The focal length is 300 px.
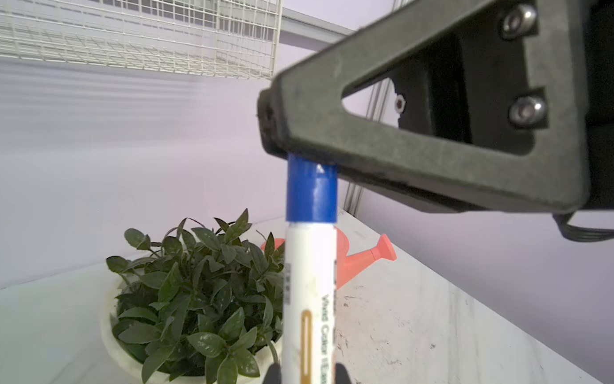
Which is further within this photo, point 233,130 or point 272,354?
point 233,130

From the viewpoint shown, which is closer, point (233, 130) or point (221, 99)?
point (221, 99)

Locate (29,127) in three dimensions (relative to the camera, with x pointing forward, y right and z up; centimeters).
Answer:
(35.9, -32.8, 7.0)

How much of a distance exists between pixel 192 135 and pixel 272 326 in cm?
36.0

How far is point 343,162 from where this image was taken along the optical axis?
7.3 cm

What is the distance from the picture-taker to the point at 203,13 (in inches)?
15.87

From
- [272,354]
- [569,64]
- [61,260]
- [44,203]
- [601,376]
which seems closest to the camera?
[569,64]

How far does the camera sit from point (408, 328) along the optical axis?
475 mm

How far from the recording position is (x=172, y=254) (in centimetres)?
23.8

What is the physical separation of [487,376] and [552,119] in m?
0.485

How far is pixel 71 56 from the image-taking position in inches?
13.65

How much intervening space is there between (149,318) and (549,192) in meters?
0.226

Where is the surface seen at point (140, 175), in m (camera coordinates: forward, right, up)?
(0.461, -0.255, 0.023)

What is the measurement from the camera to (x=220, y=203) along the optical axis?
0.578 meters

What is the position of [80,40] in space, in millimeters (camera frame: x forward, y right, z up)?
(352, -258, 159)

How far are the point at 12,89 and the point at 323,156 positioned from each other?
17.17 inches

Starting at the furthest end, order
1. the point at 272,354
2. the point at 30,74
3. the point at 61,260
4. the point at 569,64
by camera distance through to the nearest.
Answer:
the point at 61,260
the point at 30,74
the point at 272,354
the point at 569,64

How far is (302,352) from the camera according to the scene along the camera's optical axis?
0.068 metres

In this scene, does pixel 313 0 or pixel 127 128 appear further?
pixel 313 0

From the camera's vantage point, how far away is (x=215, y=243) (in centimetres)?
23.3

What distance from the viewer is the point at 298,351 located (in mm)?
68

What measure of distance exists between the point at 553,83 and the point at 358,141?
0.164ft

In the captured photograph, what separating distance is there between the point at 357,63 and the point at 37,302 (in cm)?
51.1
